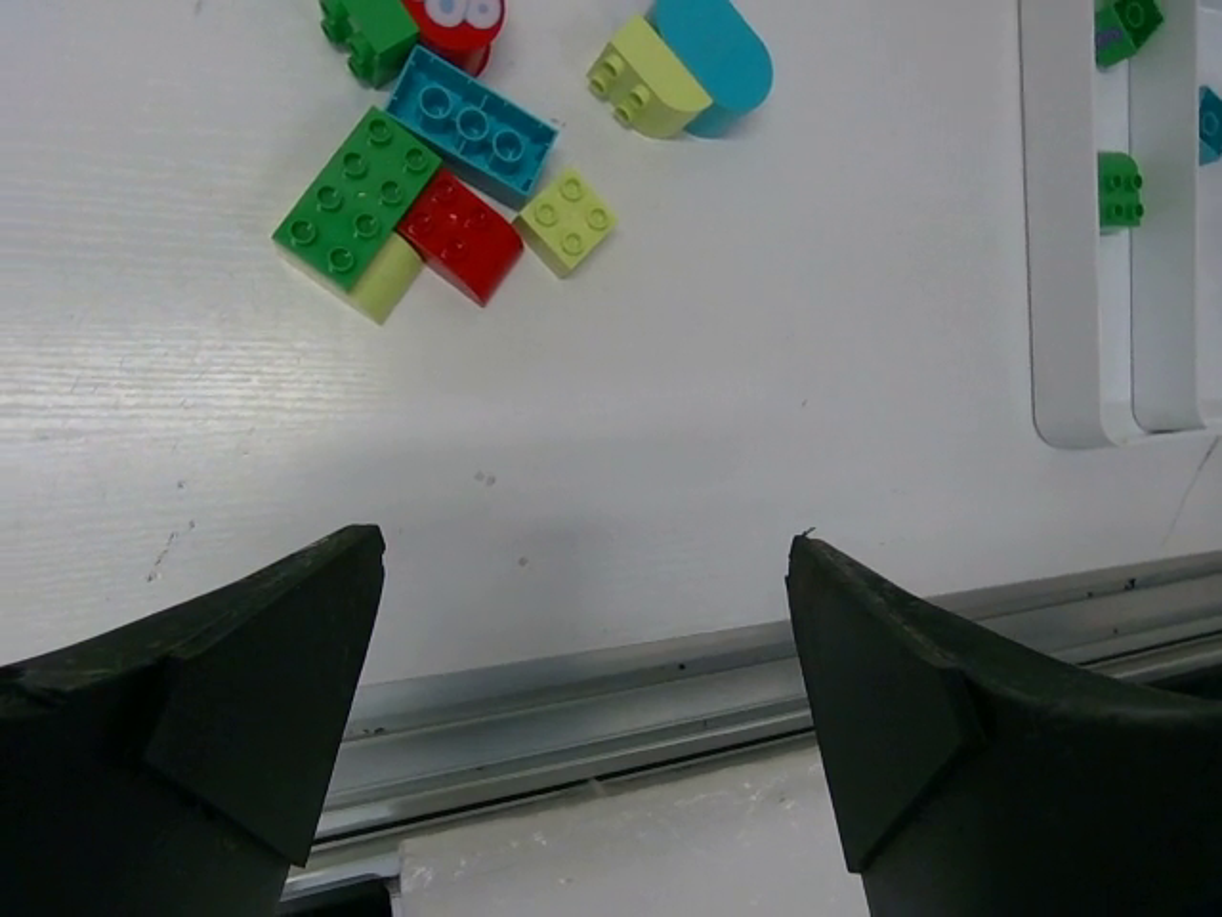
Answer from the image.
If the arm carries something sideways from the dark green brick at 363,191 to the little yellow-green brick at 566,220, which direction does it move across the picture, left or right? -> right
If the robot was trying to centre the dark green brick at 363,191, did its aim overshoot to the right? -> yes
